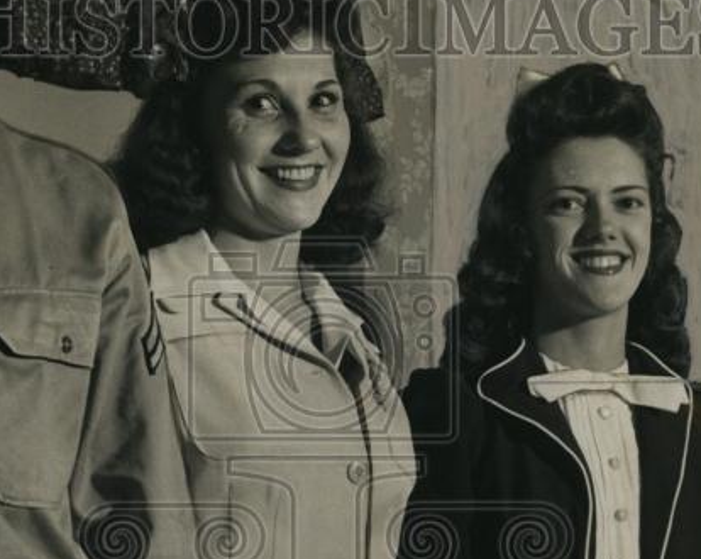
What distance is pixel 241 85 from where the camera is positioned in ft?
9.74

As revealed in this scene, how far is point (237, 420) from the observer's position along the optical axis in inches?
116

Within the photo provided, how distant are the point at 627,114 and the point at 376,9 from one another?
351mm

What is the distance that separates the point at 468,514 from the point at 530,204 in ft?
1.32

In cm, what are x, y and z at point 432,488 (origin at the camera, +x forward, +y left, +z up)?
(299, -10, -26)

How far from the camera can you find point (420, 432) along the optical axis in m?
3.00

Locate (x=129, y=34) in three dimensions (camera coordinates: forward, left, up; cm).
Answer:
(300, 28, 31)

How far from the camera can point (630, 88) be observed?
121 inches

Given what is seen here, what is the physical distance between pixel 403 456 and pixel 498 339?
0.64 feet

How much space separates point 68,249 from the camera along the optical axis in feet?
9.50

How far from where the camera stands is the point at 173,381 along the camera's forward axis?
2.93 m

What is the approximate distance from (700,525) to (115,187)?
87cm

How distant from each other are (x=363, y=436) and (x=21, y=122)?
580mm

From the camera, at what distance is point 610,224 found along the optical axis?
3.04m

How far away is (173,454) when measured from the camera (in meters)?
2.90

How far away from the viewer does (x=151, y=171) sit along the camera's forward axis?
296 cm

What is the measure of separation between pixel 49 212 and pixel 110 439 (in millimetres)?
289

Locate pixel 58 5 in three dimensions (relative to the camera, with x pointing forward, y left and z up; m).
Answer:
(3.00, 0.37, 0.34)
